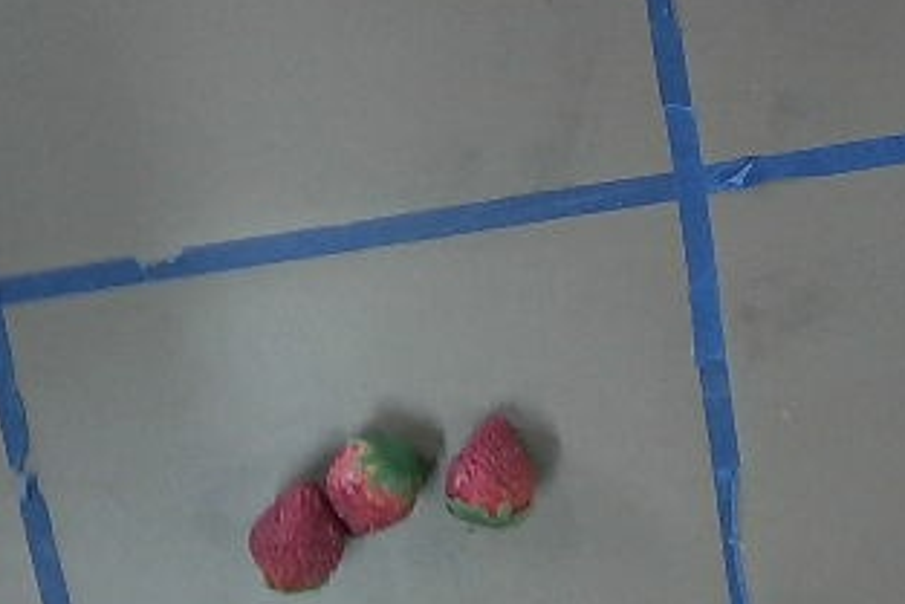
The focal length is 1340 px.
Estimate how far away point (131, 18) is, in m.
0.442
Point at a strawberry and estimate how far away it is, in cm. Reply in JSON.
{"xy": [490, 481], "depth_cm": 44.2}
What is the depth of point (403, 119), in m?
0.449
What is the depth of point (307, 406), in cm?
46.7
